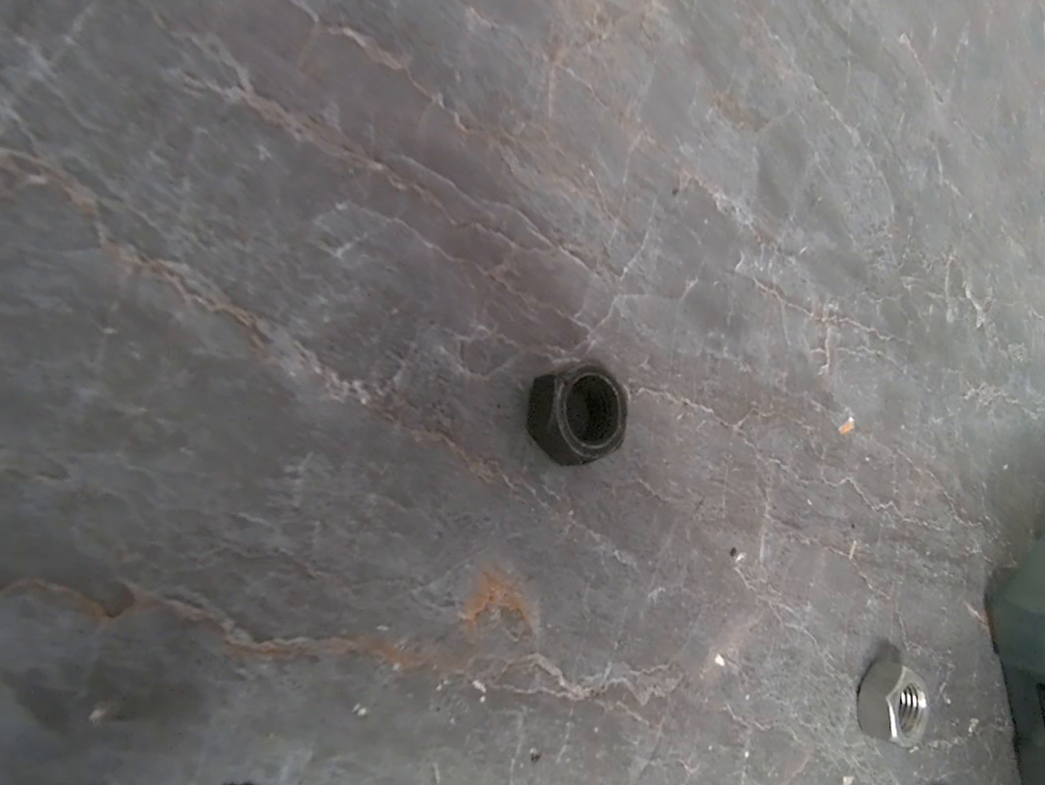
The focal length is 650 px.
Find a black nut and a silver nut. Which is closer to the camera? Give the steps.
Black nut: pixel (578, 396), depth: about 15.2 cm
Silver nut: pixel (892, 695), depth: about 21.6 cm
Depths: 15.2 < 21.6
Answer: black nut
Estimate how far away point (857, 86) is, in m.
0.23
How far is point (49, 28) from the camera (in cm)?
10.2
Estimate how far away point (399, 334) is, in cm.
13.4
